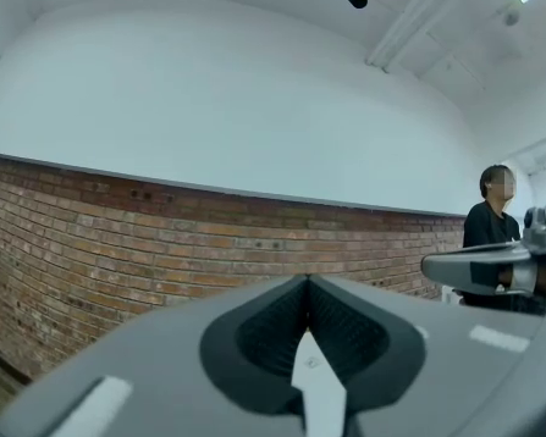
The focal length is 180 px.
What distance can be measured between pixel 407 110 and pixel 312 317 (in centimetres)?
173.3

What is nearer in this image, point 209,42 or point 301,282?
point 301,282

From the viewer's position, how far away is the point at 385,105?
1.043m

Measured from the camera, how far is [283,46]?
93.8 centimetres

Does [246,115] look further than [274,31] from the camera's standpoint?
No

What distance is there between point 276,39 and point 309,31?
39.2 centimetres

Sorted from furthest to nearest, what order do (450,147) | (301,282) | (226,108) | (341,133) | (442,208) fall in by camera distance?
(450,147) → (442,208) → (341,133) → (226,108) → (301,282)

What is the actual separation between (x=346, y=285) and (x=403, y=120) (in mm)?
1570

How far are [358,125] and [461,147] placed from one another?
148.8cm

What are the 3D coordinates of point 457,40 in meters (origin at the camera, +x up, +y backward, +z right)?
(1.659, -0.692, 1.692)

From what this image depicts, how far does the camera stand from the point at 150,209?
0.833 meters

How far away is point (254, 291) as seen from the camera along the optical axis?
0.091 meters

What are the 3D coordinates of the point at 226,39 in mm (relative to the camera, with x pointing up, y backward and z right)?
(1108, -860, -357)

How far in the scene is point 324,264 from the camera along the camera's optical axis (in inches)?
37.31

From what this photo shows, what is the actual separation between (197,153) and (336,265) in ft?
2.881

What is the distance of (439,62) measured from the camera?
1.020 metres

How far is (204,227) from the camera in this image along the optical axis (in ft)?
2.852

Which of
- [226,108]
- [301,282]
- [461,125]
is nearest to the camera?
[301,282]

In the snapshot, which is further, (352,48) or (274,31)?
(352,48)

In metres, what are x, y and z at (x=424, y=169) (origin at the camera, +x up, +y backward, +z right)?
(0.333, -1.031, 1.094)

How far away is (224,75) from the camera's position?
2.713 feet

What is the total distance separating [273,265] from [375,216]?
0.697m

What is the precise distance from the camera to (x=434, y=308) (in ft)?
0.176
